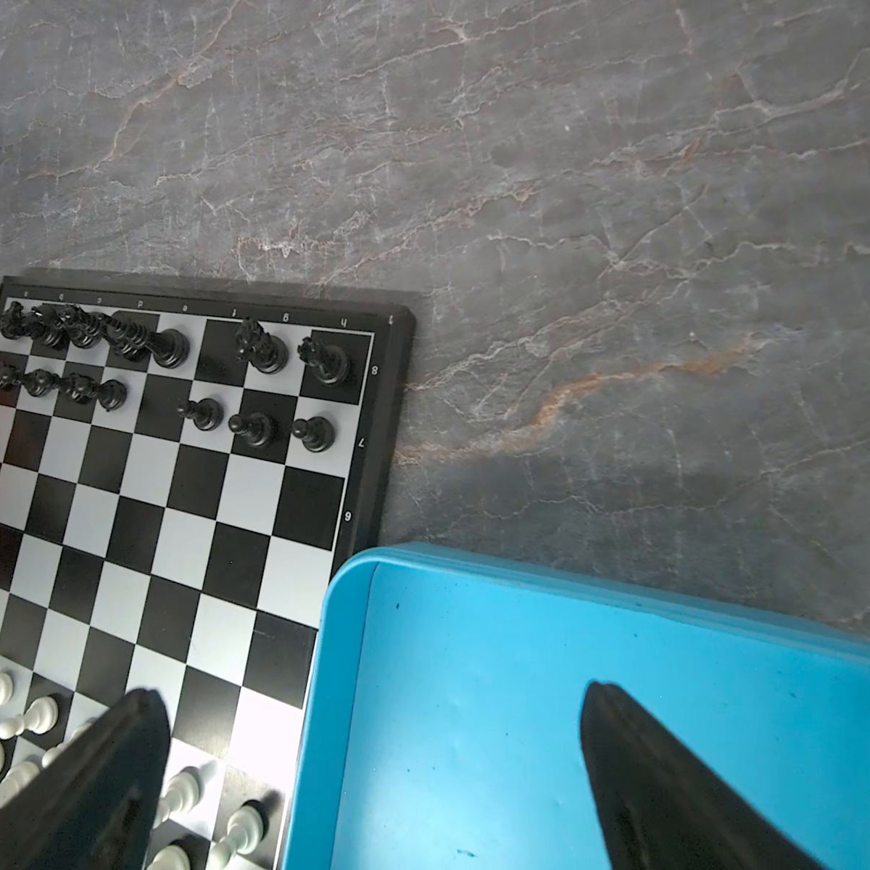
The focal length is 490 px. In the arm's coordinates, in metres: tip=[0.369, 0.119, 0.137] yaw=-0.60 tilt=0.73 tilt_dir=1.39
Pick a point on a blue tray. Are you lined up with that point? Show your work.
Blue tray: at (868, 753)
Going straight down, the gripper lands at: (464, 613)
Offset right in the picture ≈ 0.131 m
Offset up in the picture ≈ -0.036 m
Picture right, in the arm's axes = (cos(yaw), sin(yaw)) = (cos(-0.60), sin(-0.60)) = (0.825, -0.565)
Picture up, in the arm's axes = (-sin(yaw), cos(yaw)) = (0.565, 0.825)
Move = offset right × picture right + offset up × picture up = 0.131 × (0.825, -0.565) + (-0.036) × (0.565, 0.825) = (0.088, -0.104) m
Goal = tip + move = (0.369, 0.119) + (0.088, -0.104) = (0.457, 0.015) m
Length of the move = √(0.088² + (-0.104)²) = 0.136 m
Lined up (within 0.02 m)? 0.136 ≥ 0.02, so no
